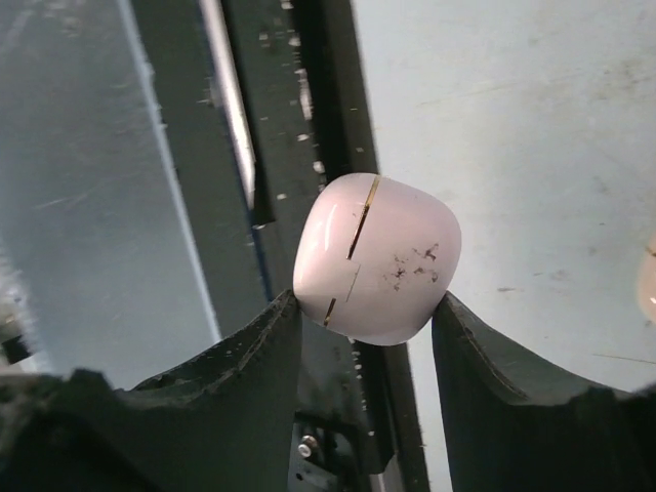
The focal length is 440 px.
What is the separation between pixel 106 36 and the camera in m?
0.303

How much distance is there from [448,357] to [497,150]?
0.107m

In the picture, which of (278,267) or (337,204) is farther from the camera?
(278,267)

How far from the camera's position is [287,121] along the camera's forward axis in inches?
9.41

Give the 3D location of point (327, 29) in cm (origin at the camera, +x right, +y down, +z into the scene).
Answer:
(0.0, -10.6, 21.6)

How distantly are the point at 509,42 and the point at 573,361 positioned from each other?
0.139 metres

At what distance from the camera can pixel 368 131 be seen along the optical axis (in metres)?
0.217

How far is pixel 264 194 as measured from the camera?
265 mm

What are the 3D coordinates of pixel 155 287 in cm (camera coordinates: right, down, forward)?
(-13.7, 3.3, 36.7)

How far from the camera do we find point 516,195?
182mm

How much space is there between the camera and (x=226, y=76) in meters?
0.253

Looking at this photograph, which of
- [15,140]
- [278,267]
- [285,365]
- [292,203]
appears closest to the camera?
[285,365]

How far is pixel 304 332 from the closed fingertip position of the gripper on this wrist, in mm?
140

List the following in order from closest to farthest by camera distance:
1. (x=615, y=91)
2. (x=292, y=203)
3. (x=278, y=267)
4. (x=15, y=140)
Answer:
(x=615, y=91) → (x=292, y=203) → (x=278, y=267) → (x=15, y=140)

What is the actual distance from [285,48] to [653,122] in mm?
168

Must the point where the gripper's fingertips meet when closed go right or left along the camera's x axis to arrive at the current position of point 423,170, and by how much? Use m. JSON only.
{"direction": "right", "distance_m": 0.031}

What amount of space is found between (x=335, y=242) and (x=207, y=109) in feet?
0.598

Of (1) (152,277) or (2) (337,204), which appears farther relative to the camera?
(1) (152,277)

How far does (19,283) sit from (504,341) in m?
0.586

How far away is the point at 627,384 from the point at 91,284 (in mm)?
431

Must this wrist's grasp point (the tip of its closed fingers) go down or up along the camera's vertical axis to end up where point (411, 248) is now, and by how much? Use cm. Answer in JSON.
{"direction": "up", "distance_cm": 1.7}

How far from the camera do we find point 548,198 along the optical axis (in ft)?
0.572

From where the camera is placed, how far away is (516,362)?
8.2cm

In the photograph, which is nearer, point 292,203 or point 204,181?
point 292,203

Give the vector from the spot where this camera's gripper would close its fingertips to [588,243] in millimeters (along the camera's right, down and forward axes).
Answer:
(93, -19, 21)

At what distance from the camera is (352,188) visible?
0.124m

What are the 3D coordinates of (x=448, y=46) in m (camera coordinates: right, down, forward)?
(0.050, -0.083, 0.180)
